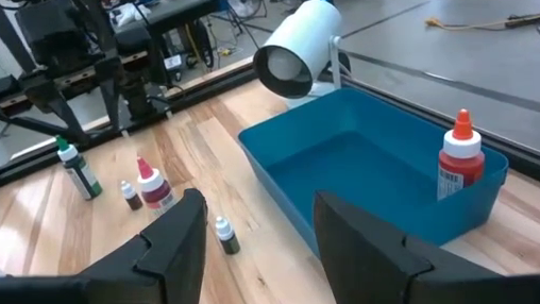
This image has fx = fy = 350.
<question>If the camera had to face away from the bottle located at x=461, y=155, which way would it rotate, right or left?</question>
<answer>left</answer>
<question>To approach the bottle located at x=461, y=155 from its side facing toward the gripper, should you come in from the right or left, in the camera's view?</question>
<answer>left</answer>
